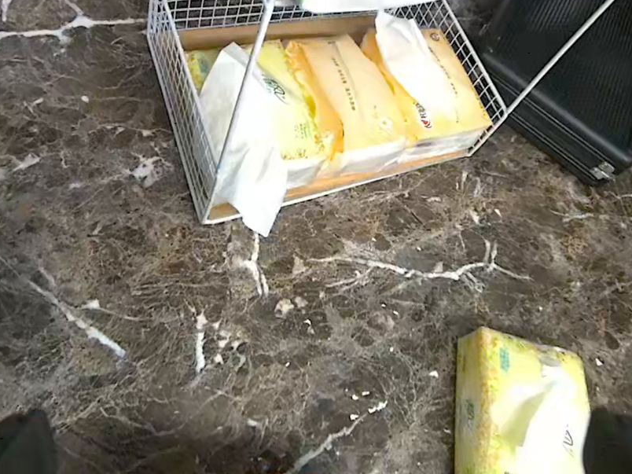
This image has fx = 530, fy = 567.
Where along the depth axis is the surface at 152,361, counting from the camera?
40.3 cm
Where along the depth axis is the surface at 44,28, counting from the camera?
47.4 cm
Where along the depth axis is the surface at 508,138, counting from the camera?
60.3 cm
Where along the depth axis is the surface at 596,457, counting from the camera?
10.0 cm
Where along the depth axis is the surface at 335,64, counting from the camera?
46.7 cm
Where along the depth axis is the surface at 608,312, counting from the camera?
54.9 cm
